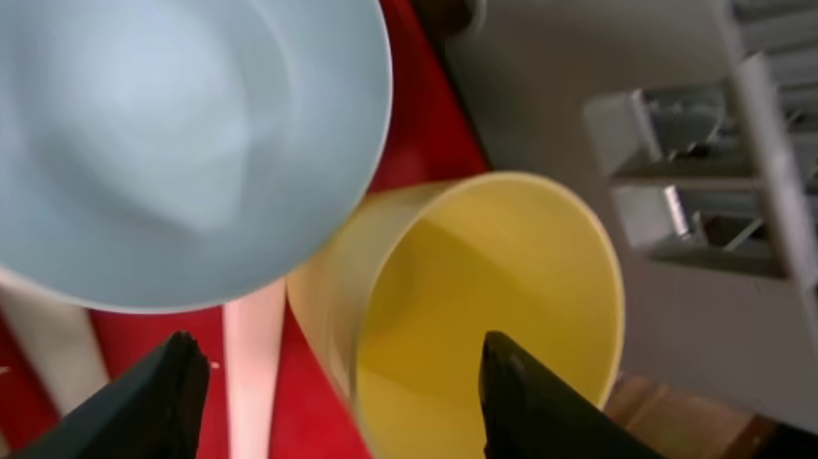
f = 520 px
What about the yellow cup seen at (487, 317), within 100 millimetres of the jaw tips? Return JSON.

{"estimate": true}

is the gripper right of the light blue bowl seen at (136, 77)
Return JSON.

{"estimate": true}

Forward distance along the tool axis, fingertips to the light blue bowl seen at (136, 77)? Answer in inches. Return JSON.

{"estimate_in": 3.3}

